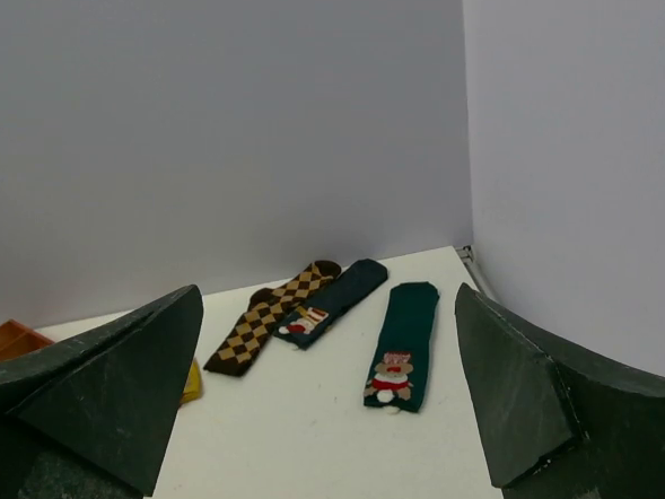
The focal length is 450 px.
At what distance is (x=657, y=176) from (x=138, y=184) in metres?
0.750

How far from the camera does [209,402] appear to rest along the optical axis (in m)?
0.673

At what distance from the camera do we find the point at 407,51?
699 millimetres

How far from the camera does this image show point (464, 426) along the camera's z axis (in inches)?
21.95

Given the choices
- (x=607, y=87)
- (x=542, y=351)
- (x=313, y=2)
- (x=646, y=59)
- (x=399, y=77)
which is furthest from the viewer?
(x=399, y=77)

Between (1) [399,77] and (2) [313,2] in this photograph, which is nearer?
(2) [313,2]

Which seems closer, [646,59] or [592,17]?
[646,59]

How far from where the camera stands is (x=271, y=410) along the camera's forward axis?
640 mm

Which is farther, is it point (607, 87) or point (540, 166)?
point (540, 166)

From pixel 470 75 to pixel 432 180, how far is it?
0.640 ft

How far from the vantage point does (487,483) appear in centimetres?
49.3

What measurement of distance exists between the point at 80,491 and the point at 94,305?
3.106 ft

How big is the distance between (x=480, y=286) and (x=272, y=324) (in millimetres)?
380

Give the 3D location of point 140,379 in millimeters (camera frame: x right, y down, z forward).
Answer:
(-46, 31, 107)

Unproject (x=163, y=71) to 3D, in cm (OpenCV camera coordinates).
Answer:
(-26.4, -27.8, 69.0)

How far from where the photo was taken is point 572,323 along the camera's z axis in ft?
1.721

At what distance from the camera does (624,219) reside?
1.263 feet

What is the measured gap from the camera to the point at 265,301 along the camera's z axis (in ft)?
2.747

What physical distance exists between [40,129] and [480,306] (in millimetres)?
823

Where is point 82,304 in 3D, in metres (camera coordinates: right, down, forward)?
(-0.511, 0.112, 0.915)

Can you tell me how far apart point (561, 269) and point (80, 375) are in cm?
55.0

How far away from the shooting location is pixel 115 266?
874 millimetres

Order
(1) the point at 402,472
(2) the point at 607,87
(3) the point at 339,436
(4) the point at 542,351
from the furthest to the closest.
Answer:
(3) the point at 339,436
(1) the point at 402,472
(2) the point at 607,87
(4) the point at 542,351
